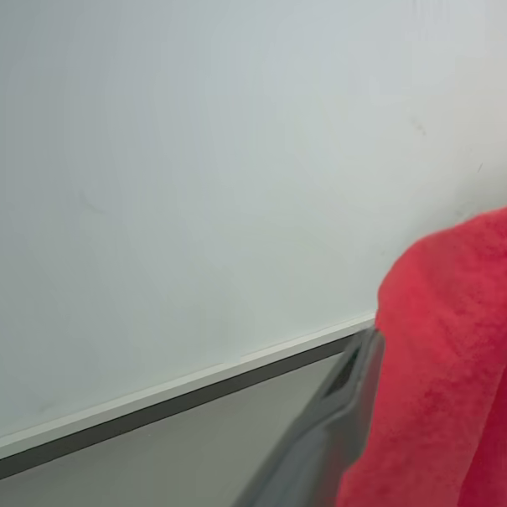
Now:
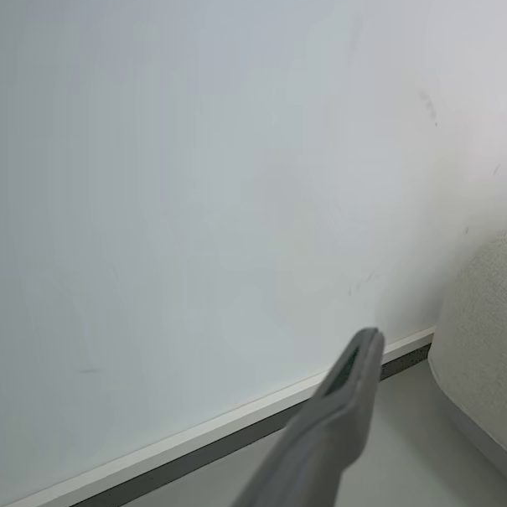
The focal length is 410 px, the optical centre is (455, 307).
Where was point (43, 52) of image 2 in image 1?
[175, 150]
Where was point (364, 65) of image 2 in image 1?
[362, 129]
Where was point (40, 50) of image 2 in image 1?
[174, 149]
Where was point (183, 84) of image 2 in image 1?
[249, 157]
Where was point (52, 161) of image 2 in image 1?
[180, 207]
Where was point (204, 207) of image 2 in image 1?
[263, 227]
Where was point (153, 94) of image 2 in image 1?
[233, 165]
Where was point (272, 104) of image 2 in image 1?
[302, 161]
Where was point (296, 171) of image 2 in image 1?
[320, 201]
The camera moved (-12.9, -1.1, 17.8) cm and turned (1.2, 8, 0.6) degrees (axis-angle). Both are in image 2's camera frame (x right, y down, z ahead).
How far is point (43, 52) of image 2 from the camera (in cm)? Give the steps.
In image 1: (175, 150)
Lens distortion: too large to triangulate
Depth ≈ 23.3 cm
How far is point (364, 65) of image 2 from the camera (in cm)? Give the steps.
In image 1: (362, 129)
Lens distortion: small
Corrected for the turn = (362, 129) rotated by (-1.2, -8, -0.6) degrees = (299, 133)
Disparity in y = 133 - 65 = 68 px
Pixels from centre = 133 - 307 = -174 px
Depth = (focal length × move down - pixels from centre × move ahead) / disparity = (410 × (-1.1) - (-174) × 17.8) / 68 = (-451 - (-3097.2)) / 68 = 2646.2 / 68 = 38.9 cm
